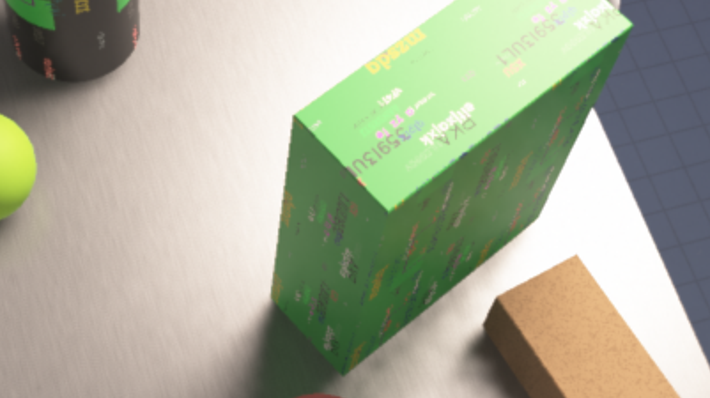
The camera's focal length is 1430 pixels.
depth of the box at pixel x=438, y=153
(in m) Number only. 0.673
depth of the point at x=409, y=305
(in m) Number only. 0.831
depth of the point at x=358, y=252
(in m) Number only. 0.712
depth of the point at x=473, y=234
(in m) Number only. 0.812
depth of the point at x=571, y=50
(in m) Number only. 0.707
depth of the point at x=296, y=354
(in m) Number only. 0.851
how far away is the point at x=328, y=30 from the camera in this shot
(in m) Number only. 0.960
